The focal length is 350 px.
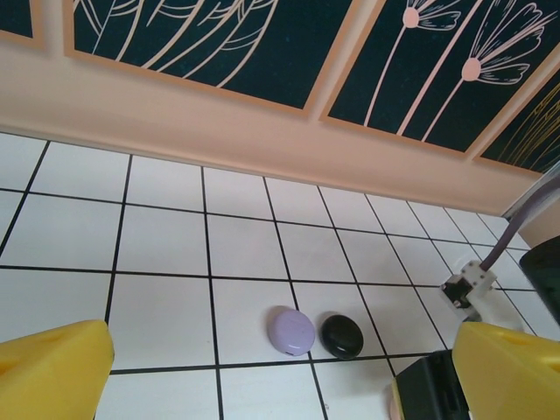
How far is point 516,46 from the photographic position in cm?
52.1

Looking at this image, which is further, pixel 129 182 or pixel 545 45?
pixel 545 45

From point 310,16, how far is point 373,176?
1.046 ft

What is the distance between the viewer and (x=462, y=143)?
64.3 cm

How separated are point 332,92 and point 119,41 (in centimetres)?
29.2

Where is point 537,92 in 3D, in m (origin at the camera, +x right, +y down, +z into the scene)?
(0.448, -0.207, 0.591)

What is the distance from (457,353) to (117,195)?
41.8 cm

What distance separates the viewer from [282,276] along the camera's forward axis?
428 mm

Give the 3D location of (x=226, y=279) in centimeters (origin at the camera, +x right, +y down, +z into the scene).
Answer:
(-5.9, 7.7, 39.5)

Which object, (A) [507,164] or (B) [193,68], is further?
(A) [507,164]

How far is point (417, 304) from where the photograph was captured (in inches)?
18.95

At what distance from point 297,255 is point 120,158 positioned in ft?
0.900

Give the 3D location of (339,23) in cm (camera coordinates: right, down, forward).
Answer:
(7.9, -24.6, 44.7)

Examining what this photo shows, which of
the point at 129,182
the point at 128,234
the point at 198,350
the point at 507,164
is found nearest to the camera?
the point at 198,350

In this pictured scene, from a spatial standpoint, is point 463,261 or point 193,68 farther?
point 463,261

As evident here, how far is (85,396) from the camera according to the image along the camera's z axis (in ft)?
0.267

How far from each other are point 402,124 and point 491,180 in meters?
0.302

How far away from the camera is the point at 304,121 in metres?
0.543

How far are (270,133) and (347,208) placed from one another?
0.589ft

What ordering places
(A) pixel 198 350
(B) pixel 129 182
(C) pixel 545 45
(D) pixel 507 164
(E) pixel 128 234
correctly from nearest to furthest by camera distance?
1. (A) pixel 198 350
2. (E) pixel 128 234
3. (B) pixel 129 182
4. (C) pixel 545 45
5. (D) pixel 507 164

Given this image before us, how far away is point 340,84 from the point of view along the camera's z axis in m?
0.510

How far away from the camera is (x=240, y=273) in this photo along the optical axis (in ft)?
1.340

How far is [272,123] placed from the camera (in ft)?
1.758
